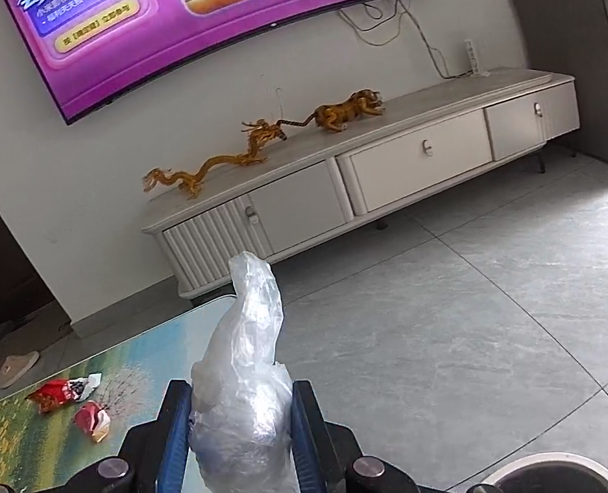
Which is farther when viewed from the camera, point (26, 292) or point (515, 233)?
point (26, 292)

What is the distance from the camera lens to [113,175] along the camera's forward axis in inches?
52.31

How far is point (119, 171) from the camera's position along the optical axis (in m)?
1.328

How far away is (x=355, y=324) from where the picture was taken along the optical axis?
1109 mm

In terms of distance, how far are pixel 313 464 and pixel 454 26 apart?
1813mm

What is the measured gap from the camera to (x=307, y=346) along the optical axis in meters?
1.091

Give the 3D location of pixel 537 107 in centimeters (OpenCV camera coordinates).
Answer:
(94.5, -57.0, 132.6)

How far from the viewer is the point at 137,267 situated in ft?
4.946

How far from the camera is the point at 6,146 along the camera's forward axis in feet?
3.853

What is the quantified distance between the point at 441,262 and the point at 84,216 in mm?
1289

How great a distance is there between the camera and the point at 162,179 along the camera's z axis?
1.251 m

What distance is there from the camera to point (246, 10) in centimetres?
116.5

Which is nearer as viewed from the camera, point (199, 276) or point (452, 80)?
point (199, 276)

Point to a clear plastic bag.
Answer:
(243, 411)

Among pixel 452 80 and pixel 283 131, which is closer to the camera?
pixel 283 131

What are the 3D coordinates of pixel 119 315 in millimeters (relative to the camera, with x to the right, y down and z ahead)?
(-788, 287, 1563)

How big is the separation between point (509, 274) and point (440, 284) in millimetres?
217

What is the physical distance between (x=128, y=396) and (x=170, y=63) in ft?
3.659
